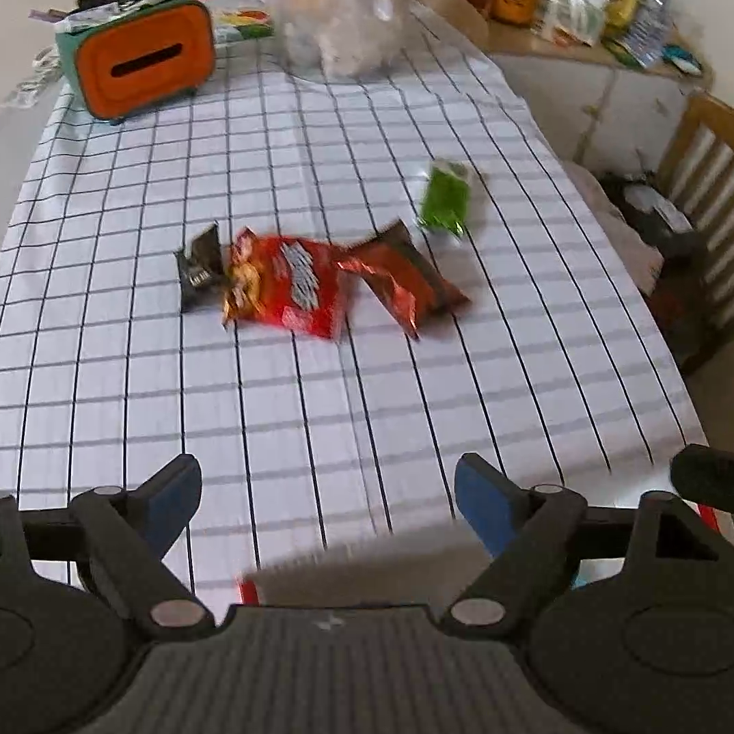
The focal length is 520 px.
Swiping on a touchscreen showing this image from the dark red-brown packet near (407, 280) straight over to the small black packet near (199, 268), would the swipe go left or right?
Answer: left
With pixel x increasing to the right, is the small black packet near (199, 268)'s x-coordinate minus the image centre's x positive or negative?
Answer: negative
